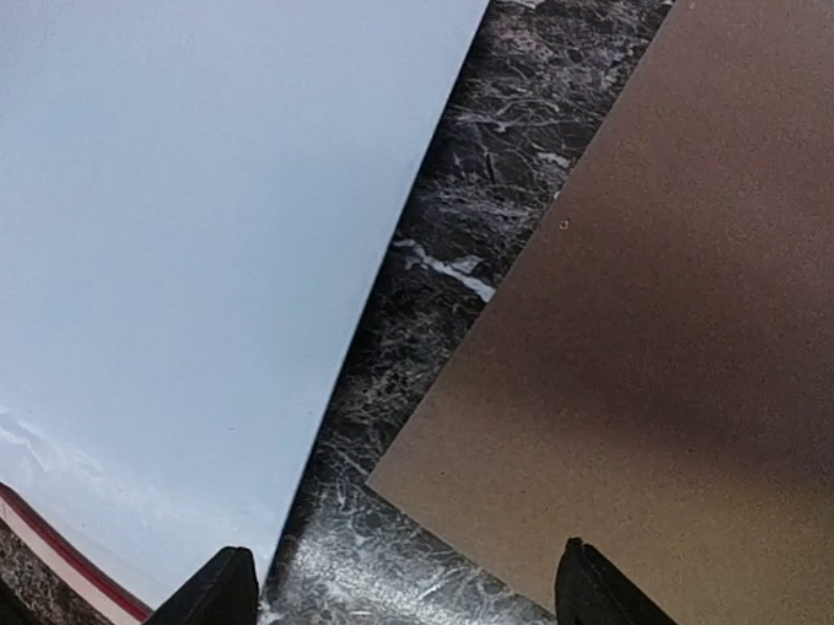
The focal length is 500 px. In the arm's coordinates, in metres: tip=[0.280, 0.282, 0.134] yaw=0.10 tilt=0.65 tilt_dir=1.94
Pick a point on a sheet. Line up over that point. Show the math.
Sheet: at (190, 148)
Spot straight below the gripper: (460, 488)
Error right in the picture ≈ -0.152 m
Error up in the picture ≈ 0.183 m
Picture right, in the arm's axes = (cos(yaw), sin(yaw)) = (cos(0.10), sin(0.10)) = (0.995, 0.100)
Picture up, in the arm's axes = (-sin(yaw), cos(yaw)) = (-0.100, 0.995)
Move = error right × picture right + error up × picture up = -0.152 × (0.995, 0.100) + 0.183 × (-0.100, 0.995) = (-0.170, 0.167) m
Goal = tip + move = (0.280, 0.282) + (-0.170, 0.167) = (0.110, 0.449) m
Distance to move = √((-0.170)² + 0.167²) = 0.238 m
Lined up to begin with (within 0.02 m)? 0.238 ≥ 0.02, so no
